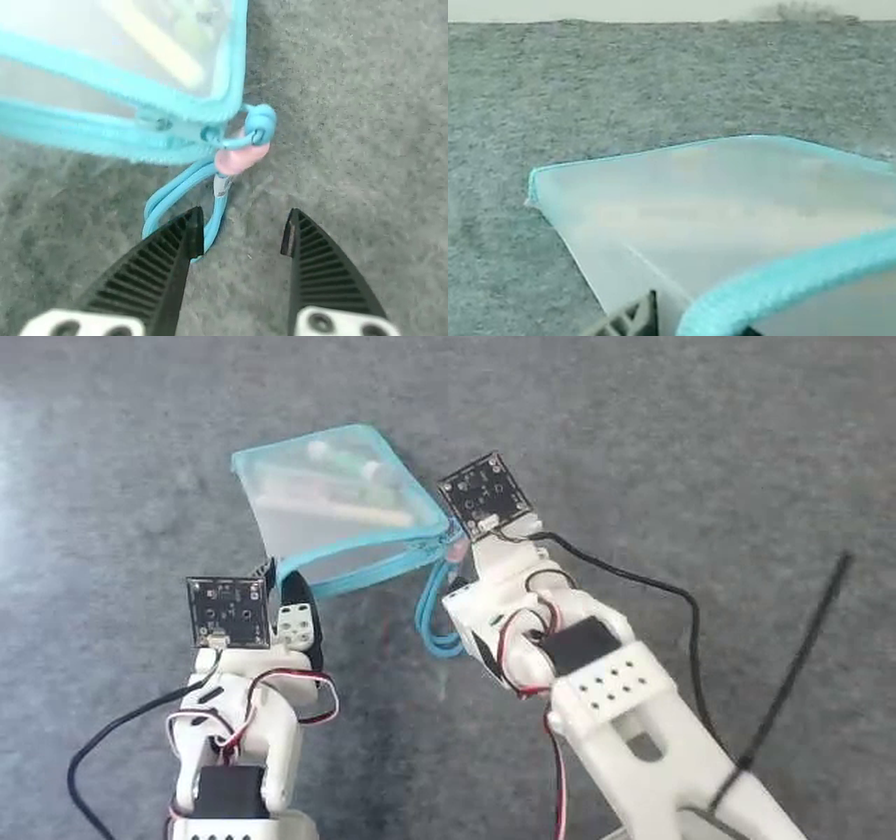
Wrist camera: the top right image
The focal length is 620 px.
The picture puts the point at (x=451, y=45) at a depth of 44.3 cm.
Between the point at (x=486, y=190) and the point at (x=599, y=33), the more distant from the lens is the point at (x=599, y=33).
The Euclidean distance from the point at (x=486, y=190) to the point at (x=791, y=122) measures 16.9 cm.
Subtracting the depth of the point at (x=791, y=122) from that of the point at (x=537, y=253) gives -6.9 cm.
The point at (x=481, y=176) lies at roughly 33.0 cm from the camera.
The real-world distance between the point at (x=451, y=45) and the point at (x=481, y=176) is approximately 15.2 cm.
